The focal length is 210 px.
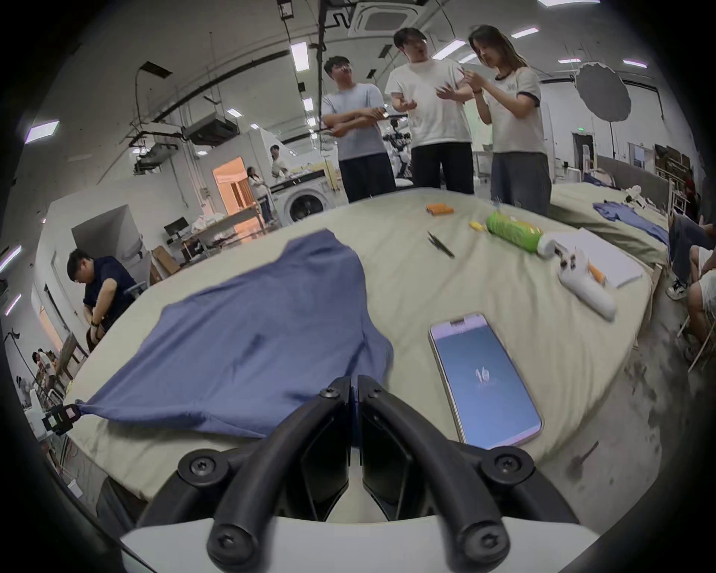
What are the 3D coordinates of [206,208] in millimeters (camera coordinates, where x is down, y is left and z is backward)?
(-2523, 4851, -5369)

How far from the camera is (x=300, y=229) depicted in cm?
87.4

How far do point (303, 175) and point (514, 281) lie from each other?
2.097m

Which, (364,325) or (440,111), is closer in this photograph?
(364,325)

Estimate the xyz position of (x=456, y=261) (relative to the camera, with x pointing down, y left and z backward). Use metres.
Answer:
(-0.046, -0.175, -0.350)

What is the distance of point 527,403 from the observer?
12.6 centimetres

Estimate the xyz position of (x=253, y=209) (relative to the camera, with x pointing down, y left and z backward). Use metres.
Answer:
(-0.815, 1.092, -1.951)

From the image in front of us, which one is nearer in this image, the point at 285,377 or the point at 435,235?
the point at 285,377

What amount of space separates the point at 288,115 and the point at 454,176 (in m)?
8.376

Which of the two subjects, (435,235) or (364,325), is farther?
(435,235)

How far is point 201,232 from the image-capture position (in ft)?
6.039

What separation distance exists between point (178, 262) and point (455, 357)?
7.042 m

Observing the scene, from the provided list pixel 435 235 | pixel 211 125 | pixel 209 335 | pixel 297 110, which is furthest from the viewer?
pixel 297 110

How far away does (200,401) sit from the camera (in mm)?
202

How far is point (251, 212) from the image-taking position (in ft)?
6.457

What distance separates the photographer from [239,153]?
5.193 m

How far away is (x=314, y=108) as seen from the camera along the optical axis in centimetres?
613.9

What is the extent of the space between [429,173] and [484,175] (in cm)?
499.3

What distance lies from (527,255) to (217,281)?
2.799 ft

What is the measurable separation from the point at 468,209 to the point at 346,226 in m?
0.413

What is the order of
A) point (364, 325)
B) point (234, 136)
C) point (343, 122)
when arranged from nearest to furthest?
point (364, 325) → point (343, 122) → point (234, 136)

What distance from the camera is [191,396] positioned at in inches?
8.59

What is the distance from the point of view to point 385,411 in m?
0.070
